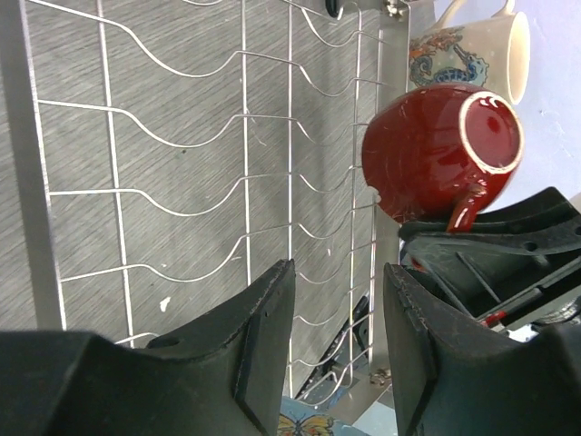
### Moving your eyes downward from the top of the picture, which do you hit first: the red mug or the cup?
the cup

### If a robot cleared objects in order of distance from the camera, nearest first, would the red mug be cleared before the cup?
yes

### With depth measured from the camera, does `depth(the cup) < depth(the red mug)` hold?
no

